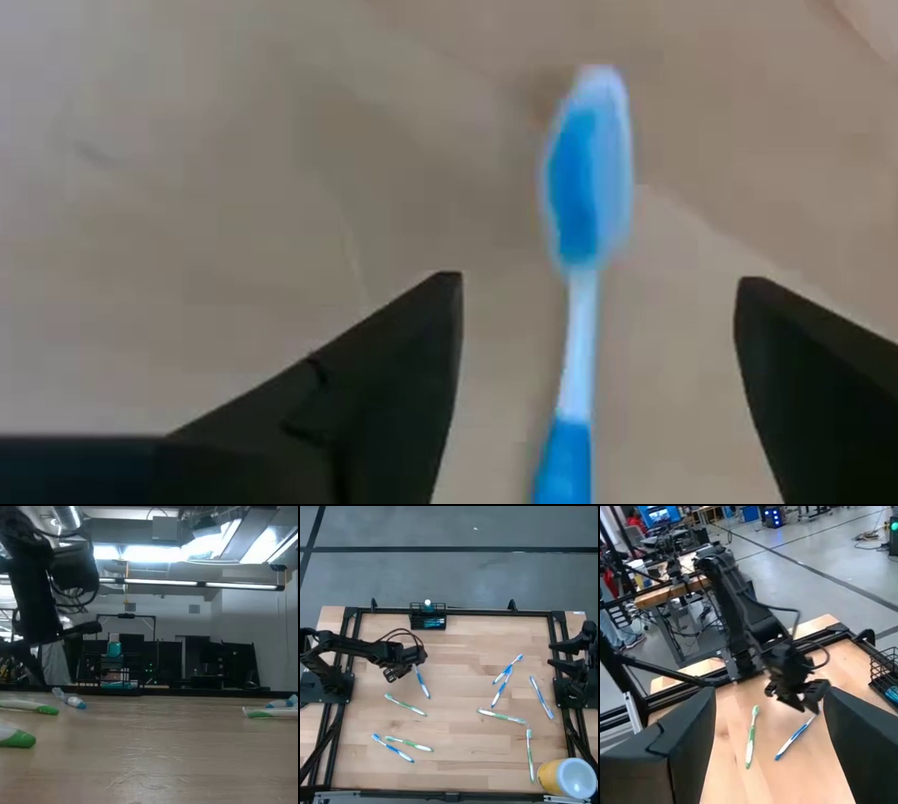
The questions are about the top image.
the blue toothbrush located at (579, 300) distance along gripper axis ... 19 millimeters
